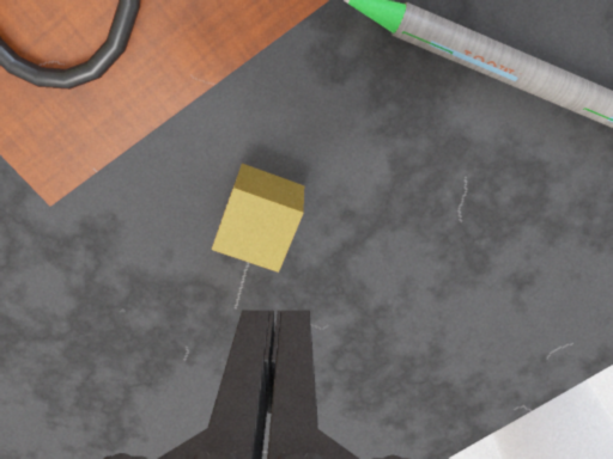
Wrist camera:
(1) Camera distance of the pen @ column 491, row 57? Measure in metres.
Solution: 0.174 m from the camera.
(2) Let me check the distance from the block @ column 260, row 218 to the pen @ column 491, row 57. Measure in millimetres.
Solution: I get 84 mm.
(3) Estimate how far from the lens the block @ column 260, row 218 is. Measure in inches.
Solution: The depth is 7.2 in.
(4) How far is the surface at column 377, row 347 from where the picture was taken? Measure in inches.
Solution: I'd say 9.2 in.
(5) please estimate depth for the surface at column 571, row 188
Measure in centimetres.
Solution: It's 20.3 cm away.
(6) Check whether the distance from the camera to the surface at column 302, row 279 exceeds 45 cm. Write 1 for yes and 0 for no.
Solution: 0
